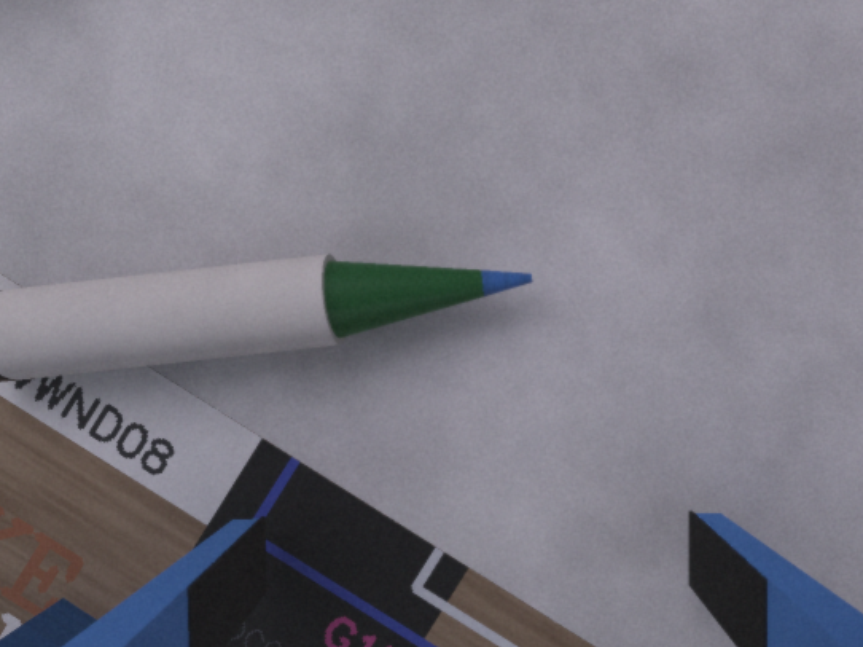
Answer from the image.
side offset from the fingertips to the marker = 5 centimeters left
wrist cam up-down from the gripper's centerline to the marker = 5 centimeters up
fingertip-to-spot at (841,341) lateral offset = 8 centimeters right
